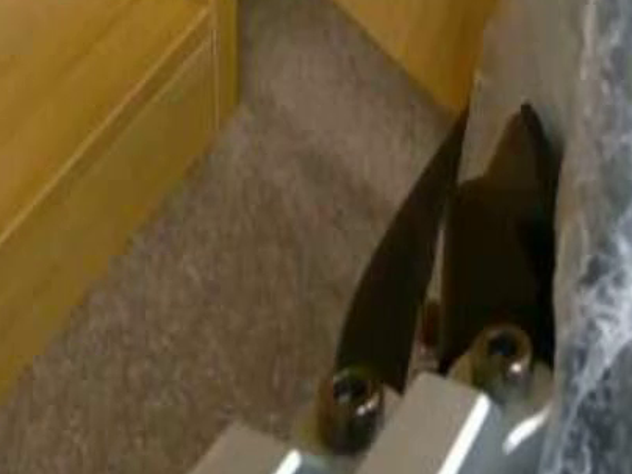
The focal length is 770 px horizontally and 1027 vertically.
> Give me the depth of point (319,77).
48.0 centimeters
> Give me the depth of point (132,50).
36.7 centimeters
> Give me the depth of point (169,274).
43.0 centimeters
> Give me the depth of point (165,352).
41.7 centimeters
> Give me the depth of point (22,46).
36.1 centimeters
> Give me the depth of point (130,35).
37.1 centimeters
